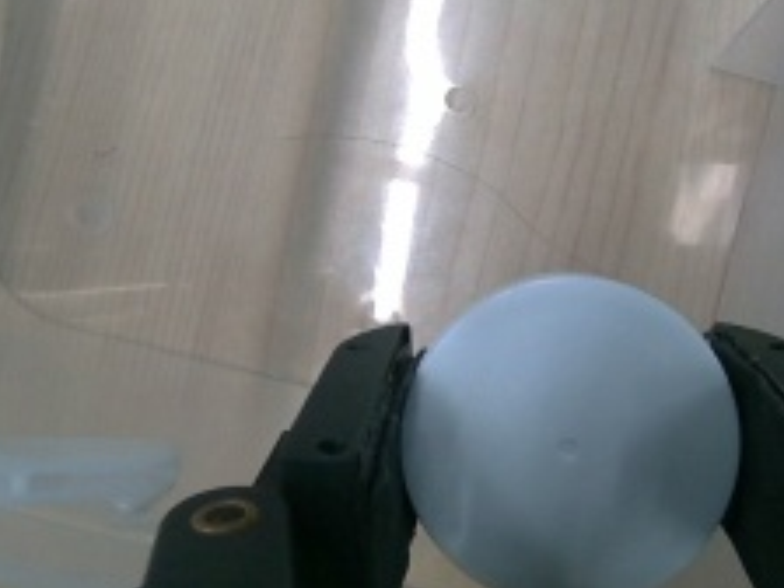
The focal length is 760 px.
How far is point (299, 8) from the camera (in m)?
0.171
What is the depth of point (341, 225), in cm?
17.6
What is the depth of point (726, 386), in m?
0.085
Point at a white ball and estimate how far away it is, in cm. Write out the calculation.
Location: (572, 425)
Endpoints: (404, 442), (736, 442)
Apparent size = 736 - 404 = 332 px
Actual size ≈ 3.7 cm
Distance from the camera = focal length × actual size / apparent size = 760 × 3.7 / 332 = 8.5 cm
